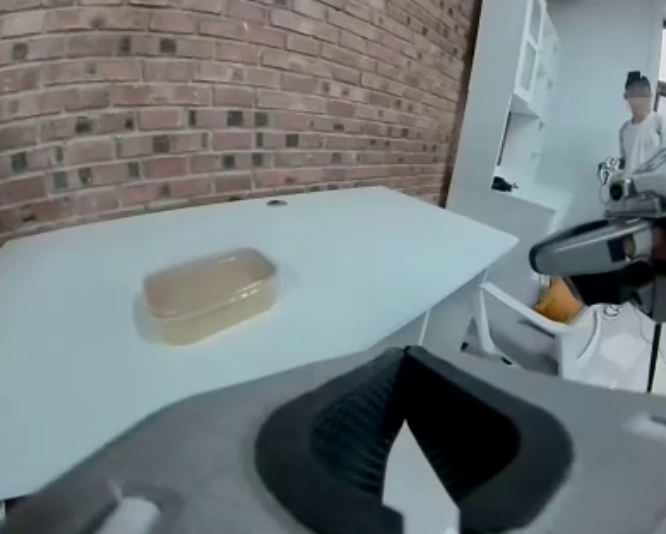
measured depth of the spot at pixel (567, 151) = 141 centimeters
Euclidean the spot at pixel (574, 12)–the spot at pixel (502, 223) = 230 centimeters
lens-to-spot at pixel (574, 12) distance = 91 centimeters
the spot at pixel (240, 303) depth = 33 centimeters
